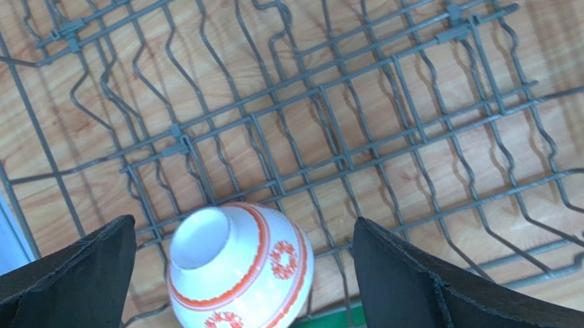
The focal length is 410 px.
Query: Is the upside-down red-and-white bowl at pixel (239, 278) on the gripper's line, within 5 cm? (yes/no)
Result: no
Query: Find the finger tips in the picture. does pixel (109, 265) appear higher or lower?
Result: lower
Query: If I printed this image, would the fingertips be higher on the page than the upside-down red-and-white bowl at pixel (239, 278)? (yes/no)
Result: yes
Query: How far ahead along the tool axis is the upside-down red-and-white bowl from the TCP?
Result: 3.6 cm
